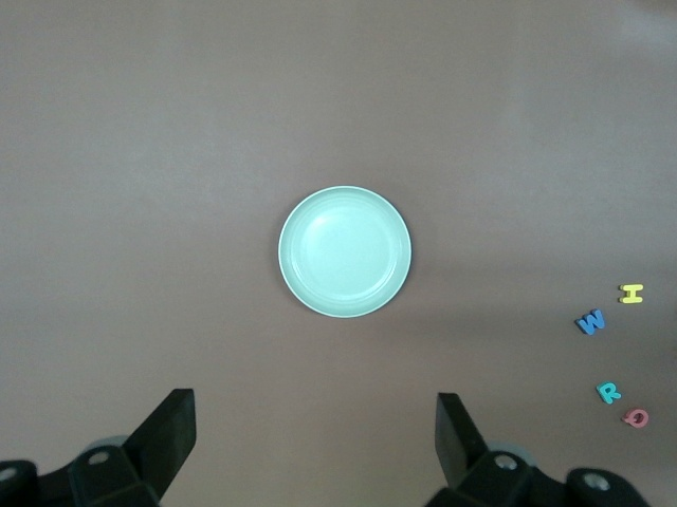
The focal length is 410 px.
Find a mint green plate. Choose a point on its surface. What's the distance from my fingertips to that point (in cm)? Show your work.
Where the fingertips would meet: at (316, 412), depth ≈ 16.4 cm
Mint green plate: at (344, 238), depth ≈ 63.6 cm
Ahead = object depth - fingertip depth = 63.6 - 16.4 = 47.2 cm
Right of the fingertips ≈ 1.4 cm
Down from the fingertips ≈ -9.3 cm
Total distance = √(ahead² + right² + down²) = √(47.2² + 1.4² + (-9.3)²) = 48.1 cm
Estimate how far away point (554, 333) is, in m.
0.67
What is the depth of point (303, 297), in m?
0.63
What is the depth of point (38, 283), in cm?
63.9
